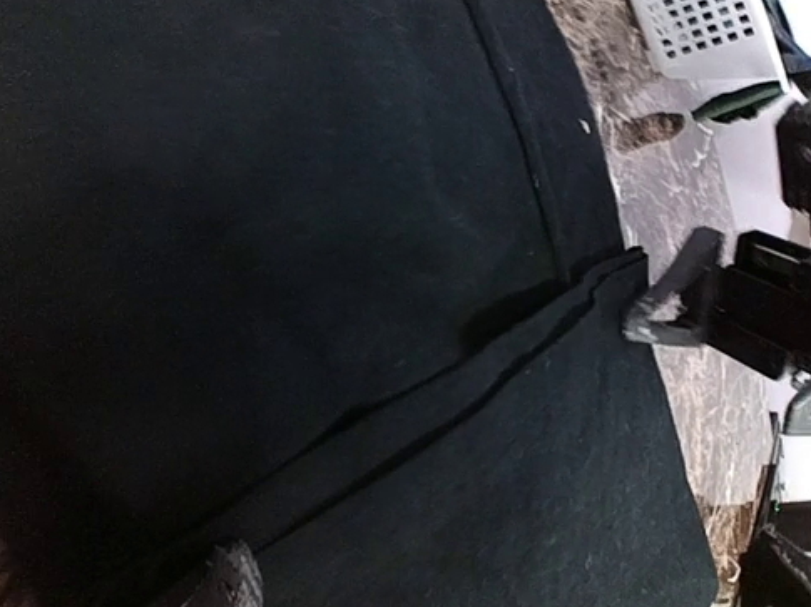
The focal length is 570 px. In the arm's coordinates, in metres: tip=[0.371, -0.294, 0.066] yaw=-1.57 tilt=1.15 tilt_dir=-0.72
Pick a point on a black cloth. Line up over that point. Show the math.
Black cloth: pixel (300, 271)
Going straight down, the gripper lands at: (341, 551)
Error right in the picture: about -0.017 m
Error up in the picture: about 0.062 m
Picture right, in the arm's axes = (cos(yaw), sin(yaw)) = (cos(-1.57), sin(-1.57)) = (0.001, -1.000)
Picture up, in the arm's axes = (-sin(yaw), cos(yaw)) = (1.000, 0.001)
Move = error right * picture right + error up * picture up = -0.017 * (0.001, -1.000) + 0.062 * (1.000, 0.001) = (0.062, 0.017) m
Target = tip + move = (0.371, -0.294) + (0.062, 0.017) = (0.433, -0.277) m
Distance to move = sqrt(0.062^2 + 0.017^2) = 0.064 m
Already lined up (within 0.02 m)? 0.064 >= 0.02, so no
